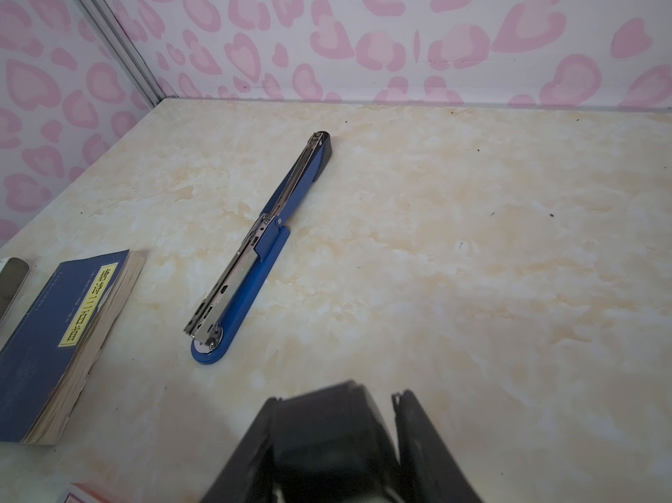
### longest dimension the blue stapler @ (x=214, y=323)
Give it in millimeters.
It comes to about 277 mm.

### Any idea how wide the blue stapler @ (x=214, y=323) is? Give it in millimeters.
Close to 39 mm.

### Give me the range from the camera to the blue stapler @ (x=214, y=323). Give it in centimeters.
About 26.4 cm.

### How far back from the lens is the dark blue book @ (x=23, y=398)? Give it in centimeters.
Estimated at 27.2 cm.

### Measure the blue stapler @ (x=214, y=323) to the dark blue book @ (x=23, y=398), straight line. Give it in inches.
Estimated: 7.8 in.

